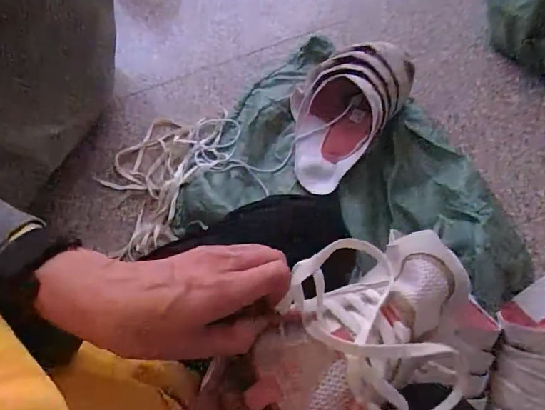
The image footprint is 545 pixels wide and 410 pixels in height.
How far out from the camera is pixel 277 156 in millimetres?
775

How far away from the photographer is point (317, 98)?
758 millimetres

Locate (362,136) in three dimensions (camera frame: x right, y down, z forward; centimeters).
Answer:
(15.4, -11.6, 73.7)

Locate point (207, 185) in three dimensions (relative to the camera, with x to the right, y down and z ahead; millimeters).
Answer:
(-109, -33, 737)

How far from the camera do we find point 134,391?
0.304m

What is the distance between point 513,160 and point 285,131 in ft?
1.328

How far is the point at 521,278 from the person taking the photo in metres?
0.635

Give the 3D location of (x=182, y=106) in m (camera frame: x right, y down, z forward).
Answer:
(-0.173, -0.188, 0.833)

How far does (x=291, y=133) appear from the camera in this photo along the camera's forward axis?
777 millimetres

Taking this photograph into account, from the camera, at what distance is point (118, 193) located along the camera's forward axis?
0.774 metres

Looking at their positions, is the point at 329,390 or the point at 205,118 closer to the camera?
the point at 329,390

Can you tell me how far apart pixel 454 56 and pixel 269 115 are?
372 millimetres

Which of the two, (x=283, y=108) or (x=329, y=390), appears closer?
(x=329, y=390)

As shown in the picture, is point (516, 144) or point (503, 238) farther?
point (516, 144)

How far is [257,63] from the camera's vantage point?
0.855 meters

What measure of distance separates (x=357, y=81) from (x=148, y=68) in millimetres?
420

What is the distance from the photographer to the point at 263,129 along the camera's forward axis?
78.6 centimetres

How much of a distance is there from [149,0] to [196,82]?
1.128ft

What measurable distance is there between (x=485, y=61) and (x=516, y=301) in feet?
1.441

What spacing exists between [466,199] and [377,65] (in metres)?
0.272

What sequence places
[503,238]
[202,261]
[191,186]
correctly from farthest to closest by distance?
[191,186] → [503,238] → [202,261]

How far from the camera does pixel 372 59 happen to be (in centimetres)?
73.8

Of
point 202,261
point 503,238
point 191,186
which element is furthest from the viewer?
point 191,186
